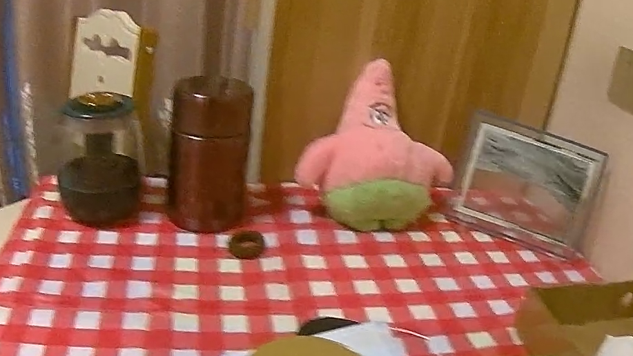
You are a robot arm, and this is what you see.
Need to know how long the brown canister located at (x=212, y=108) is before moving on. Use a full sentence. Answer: In the real world, the longest dimension of the brown canister located at (x=212, y=108) is about 20.3 centimeters.
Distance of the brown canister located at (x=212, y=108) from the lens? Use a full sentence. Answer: In this image, the depth of the brown canister located at (x=212, y=108) is roughly 59.6 centimeters.
